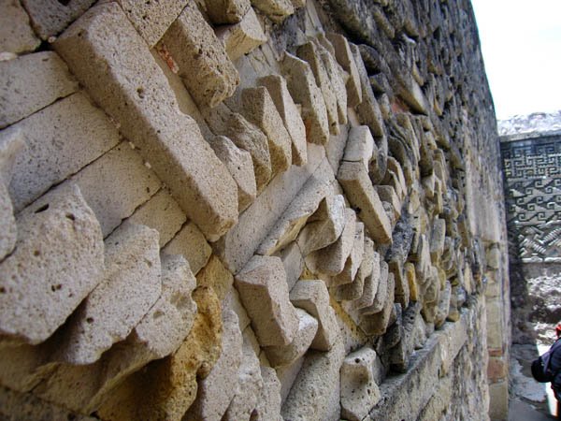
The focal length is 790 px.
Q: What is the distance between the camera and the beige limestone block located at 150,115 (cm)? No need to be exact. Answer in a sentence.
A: From the lens, the beige limestone block located at 150,115 is about 83 cm away.
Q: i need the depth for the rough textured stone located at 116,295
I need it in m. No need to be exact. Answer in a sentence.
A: The range from the camera to the rough textured stone located at 116,295 is 0.77 m.
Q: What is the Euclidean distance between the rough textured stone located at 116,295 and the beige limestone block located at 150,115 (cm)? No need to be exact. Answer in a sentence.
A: Going straight from the rough textured stone located at 116,295 to the beige limestone block located at 150,115 covers 19 cm.
